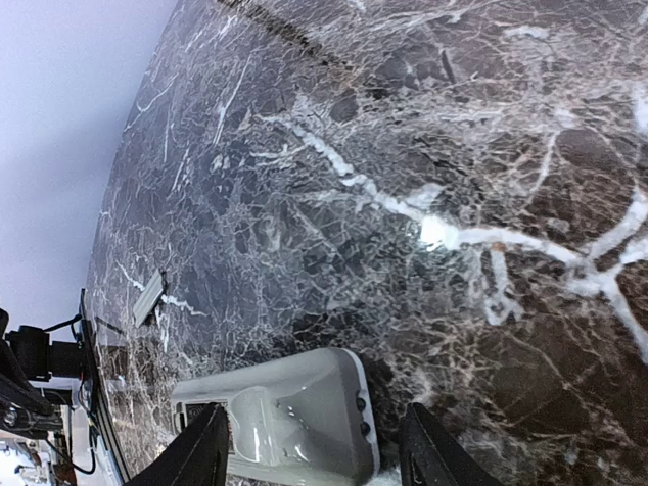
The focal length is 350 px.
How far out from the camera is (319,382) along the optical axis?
0.10 meters

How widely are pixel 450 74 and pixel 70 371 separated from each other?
0.62 m

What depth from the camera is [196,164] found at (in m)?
0.25

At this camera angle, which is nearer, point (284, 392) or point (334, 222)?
point (284, 392)

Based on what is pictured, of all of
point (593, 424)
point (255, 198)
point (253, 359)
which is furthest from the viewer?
point (255, 198)

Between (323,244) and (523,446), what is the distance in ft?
0.33

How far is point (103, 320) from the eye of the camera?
417mm

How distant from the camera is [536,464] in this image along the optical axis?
0.222 feet

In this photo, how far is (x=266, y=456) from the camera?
10.4 centimetres

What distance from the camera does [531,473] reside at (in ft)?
0.22

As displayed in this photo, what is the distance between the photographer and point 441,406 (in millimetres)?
91

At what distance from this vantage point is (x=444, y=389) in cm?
9.2

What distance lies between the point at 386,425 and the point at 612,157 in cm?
10.4

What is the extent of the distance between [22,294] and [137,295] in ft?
1.65

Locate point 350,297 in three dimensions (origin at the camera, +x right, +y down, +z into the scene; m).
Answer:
(0.009, 0.019, 0.123)

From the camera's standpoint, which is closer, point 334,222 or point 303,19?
point 334,222

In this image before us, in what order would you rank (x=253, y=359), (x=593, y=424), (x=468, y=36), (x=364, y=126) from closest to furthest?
(x=593, y=424)
(x=468, y=36)
(x=364, y=126)
(x=253, y=359)

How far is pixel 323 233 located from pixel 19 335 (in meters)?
0.54

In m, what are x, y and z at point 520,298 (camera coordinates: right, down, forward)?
(0.052, 0.015, 0.082)

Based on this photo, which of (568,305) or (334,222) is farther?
(334,222)

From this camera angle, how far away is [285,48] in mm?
189

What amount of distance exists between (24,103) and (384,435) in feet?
2.44

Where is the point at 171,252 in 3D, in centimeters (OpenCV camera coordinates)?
(-11.7, 0.7, 25.1)
